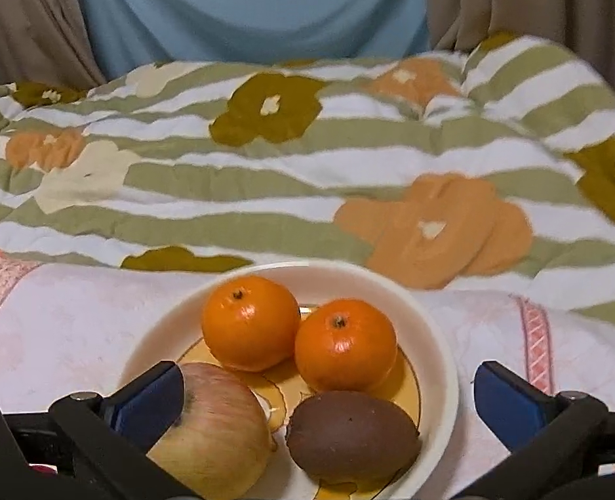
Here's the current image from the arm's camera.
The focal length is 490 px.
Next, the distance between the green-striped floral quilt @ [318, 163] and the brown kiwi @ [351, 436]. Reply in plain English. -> About 63.7 centimeters apart.
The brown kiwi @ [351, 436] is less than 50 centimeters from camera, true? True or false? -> True.
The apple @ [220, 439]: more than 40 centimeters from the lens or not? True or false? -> False.
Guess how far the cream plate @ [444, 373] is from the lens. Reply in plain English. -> Maybe 24.7 centimeters.
